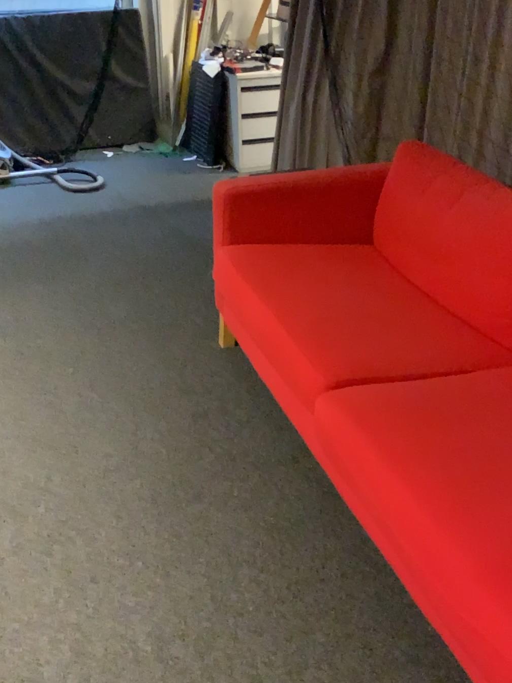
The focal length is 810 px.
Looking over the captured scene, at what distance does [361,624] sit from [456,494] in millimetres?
448

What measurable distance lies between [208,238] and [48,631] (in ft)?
7.39

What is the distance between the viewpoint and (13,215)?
14.2 feet

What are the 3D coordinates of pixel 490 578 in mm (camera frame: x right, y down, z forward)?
(408, 409, 1419)

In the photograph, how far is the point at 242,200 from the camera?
2714 mm

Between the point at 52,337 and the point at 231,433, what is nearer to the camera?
the point at 231,433

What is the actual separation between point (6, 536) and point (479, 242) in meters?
1.53

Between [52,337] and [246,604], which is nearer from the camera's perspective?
[246,604]

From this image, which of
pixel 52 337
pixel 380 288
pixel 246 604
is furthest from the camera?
pixel 52 337

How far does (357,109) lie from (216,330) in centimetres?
126

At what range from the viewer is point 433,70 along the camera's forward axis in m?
3.20

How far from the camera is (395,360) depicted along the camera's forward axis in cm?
212

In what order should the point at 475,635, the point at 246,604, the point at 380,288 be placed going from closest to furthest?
the point at 475,635, the point at 246,604, the point at 380,288

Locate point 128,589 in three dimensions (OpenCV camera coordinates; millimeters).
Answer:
(-300, 585, 1984)

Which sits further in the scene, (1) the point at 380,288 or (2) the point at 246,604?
(1) the point at 380,288

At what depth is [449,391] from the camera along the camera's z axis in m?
2.00

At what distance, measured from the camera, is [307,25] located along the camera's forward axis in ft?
12.6

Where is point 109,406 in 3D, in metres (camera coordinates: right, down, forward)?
(-0.48, 0.21, 2.68)

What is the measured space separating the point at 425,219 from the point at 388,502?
1204 mm

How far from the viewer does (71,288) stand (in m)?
3.48

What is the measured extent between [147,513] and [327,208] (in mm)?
1250

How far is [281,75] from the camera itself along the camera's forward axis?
4.09m

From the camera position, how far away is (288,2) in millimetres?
3945
